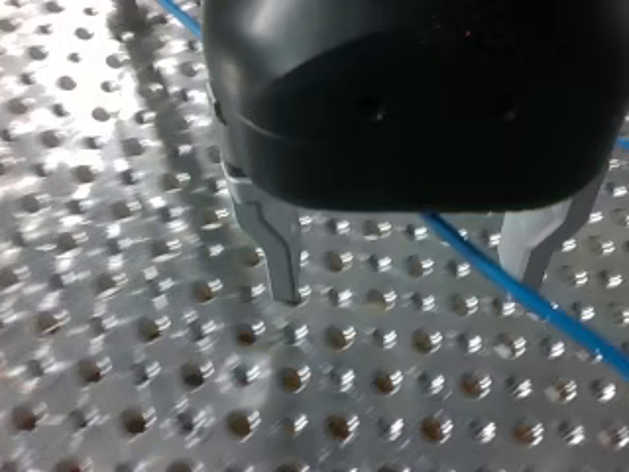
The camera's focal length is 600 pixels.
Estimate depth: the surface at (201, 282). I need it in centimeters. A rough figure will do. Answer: 19 cm
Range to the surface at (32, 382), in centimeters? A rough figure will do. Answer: 17 cm
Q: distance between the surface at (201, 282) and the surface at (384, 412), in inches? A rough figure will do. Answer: 3 in
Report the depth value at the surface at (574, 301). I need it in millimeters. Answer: 203 mm
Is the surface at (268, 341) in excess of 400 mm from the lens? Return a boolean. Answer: false
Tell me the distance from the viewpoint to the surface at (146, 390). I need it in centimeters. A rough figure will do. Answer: 17 cm
